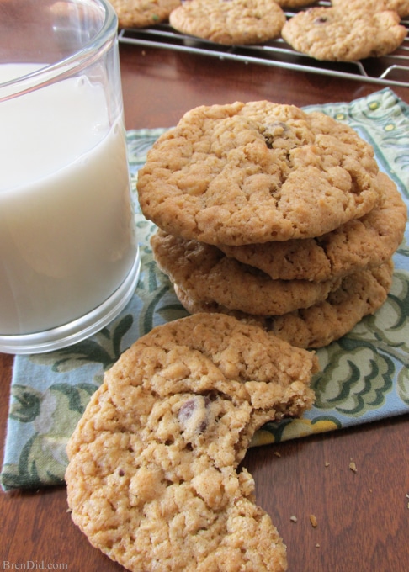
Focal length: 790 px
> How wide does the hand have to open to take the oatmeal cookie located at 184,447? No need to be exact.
7 centimeters
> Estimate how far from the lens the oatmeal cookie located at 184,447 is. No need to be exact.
Roughly 21 centimeters.
